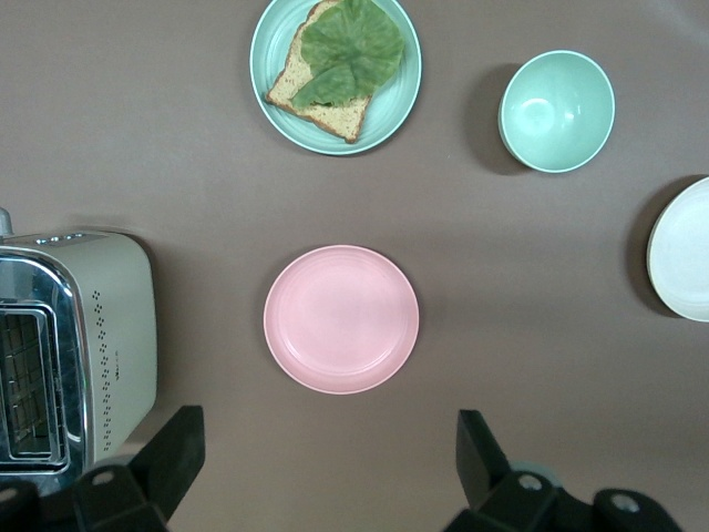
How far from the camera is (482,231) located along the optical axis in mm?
561

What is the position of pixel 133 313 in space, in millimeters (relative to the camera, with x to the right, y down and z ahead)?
(-249, 47, 473)

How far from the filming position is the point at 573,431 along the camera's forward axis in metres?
0.619

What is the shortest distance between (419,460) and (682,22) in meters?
0.666

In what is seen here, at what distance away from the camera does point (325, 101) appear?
49.2 cm

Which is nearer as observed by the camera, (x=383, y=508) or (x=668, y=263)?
(x=668, y=263)

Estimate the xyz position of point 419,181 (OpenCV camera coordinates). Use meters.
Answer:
(0.078, -0.114, 0.545)

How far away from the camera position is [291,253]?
553 mm

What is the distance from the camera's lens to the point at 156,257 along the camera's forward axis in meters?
0.543

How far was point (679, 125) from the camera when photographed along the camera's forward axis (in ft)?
1.811

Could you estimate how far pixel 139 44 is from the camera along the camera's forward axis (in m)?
0.499

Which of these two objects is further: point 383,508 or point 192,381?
point 383,508

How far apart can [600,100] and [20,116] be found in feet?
2.248

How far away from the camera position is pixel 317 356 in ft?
1.886

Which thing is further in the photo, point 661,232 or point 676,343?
point 676,343

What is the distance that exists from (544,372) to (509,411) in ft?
0.244

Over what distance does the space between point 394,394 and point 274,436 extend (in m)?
0.178
